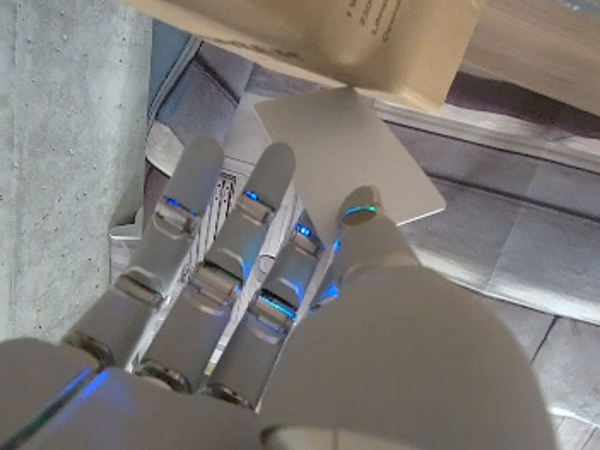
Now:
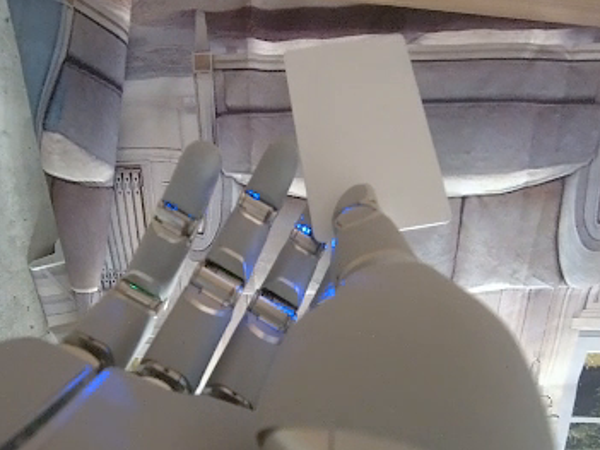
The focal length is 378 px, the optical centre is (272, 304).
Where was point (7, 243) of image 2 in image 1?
[95, 210]
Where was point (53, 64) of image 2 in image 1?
[182, 58]
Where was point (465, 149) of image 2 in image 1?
[577, 269]
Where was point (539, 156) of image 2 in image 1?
out of view
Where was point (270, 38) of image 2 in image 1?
hidden
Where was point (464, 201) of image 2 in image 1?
[556, 319]
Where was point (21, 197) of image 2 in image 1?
[118, 168]
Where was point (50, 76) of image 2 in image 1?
[175, 69]
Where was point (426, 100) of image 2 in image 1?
[549, 204]
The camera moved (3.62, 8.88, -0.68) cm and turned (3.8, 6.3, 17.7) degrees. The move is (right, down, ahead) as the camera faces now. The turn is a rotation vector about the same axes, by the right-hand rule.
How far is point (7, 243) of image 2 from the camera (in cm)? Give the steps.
In image 1: (95, 210)
Lens distortion: small, but non-square pixels can throw off triangulation
Estimated depth ≈ 58.5 cm
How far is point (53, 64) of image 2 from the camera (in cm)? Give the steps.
In image 1: (182, 58)
Lens distortion: small, but non-square pixels can throw off triangulation
Estimated depth ≈ 51.0 cm
